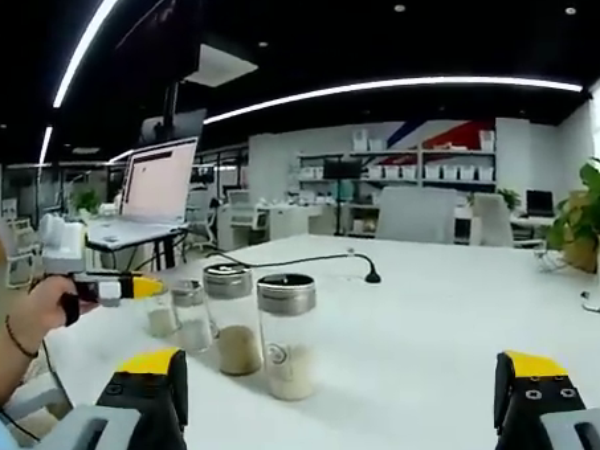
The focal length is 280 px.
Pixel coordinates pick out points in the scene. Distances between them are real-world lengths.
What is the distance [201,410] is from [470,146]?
215.61 inches

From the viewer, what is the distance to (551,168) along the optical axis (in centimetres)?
339.2

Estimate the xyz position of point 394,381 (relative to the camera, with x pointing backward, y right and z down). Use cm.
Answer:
(-26.3, 9.9, 17.6)

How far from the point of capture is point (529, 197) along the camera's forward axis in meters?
2.370

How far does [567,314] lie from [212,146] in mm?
6716

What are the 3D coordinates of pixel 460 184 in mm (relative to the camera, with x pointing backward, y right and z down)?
(-4410, 2863, -751)

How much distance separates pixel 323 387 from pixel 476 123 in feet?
18.215

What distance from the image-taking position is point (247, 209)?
4023mm

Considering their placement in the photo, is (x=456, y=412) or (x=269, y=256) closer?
(x=456, y=412)

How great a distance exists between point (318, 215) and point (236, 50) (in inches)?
105.42

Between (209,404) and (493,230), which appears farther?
(493,230)

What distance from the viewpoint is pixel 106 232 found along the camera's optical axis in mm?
619

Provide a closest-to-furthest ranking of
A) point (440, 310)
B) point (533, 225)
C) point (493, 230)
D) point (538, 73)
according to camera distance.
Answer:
point (440, 310), point (493, 230), point (533, 225), point (538, 73)

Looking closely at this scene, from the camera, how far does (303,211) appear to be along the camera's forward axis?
4051 mm

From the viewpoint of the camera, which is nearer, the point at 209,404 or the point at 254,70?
the point at 209,404

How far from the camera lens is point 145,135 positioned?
5.912 feet

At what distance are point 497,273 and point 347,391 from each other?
0.609 meters

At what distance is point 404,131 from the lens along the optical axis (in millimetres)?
5034

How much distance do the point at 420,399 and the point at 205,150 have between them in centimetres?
669.7

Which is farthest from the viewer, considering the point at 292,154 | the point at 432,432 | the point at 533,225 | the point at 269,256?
the point at 292,154

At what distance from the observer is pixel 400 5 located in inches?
68.37

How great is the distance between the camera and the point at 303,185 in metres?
5.882

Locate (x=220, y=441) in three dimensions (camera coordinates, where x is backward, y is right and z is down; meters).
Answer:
(-0.183, -0.078, 0.187)
